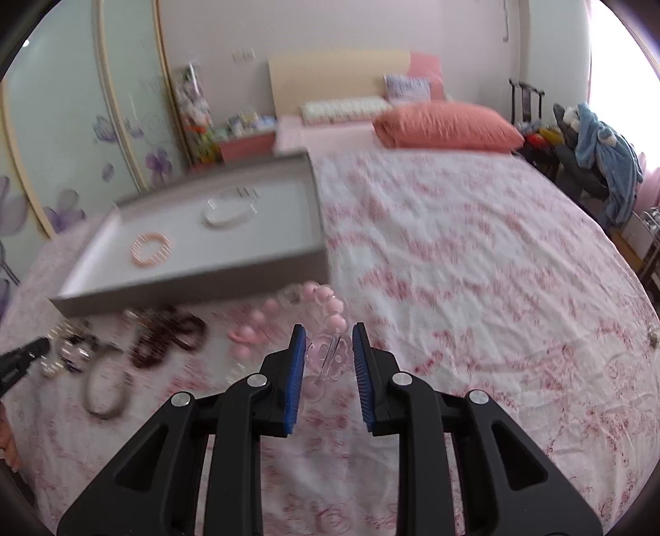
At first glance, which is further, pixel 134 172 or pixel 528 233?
pixel 134 172

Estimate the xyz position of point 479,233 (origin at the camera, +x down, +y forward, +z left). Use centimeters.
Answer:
(-3.2, 20.9, -14.1)

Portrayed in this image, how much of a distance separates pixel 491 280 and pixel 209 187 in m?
0.343

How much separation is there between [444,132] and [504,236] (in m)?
0.955

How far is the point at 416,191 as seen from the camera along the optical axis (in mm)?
268

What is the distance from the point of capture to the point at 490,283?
0.167m

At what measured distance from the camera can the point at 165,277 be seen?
153 mm

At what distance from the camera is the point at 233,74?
1539mm

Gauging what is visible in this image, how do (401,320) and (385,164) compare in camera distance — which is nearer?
(401,320)

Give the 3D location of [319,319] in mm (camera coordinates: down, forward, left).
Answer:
(33, 157, 6)

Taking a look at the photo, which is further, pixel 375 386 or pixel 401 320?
pixel 401 320

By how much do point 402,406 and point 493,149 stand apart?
4.288ft

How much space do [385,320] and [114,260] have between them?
1.036 ft

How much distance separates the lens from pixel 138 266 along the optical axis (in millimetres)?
218

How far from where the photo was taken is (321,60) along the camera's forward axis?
1527 millimetres

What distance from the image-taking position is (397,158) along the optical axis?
1.124 feet

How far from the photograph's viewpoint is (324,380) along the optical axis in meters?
0.131
